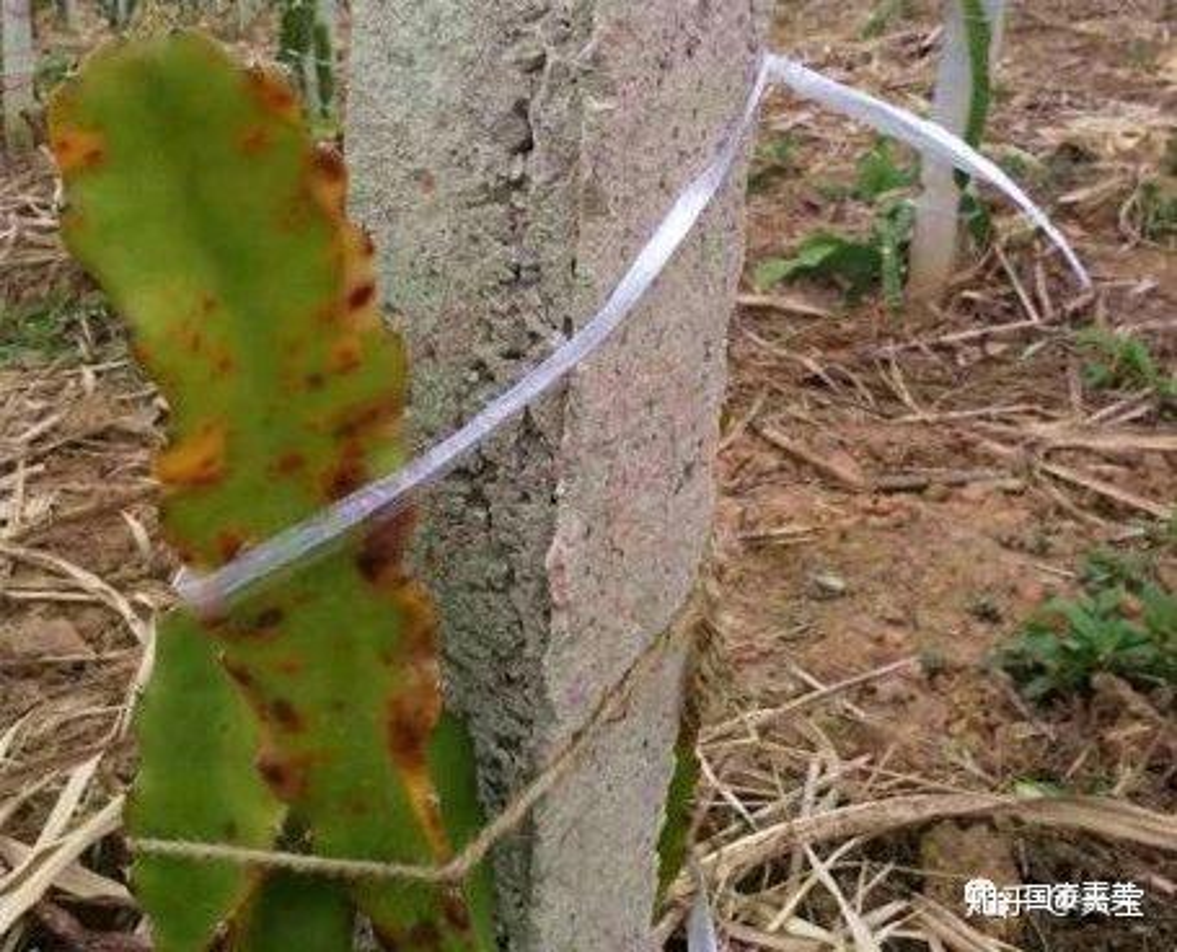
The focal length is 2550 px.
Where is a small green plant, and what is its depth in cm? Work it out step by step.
Pixel: (860, 252)
Opposite edges: (766, 288), (914, 169)
Span in the image = √((914 − 766)² + (288 − 169)²) = 190 px
True span ≈ 19.0 cm
Depth = focal length × true span / span in the image = 2550 × 19.0 / 190 = 255.0 cm
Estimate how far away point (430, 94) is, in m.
1.170
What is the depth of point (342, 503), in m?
1.127
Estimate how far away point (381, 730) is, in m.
1.161
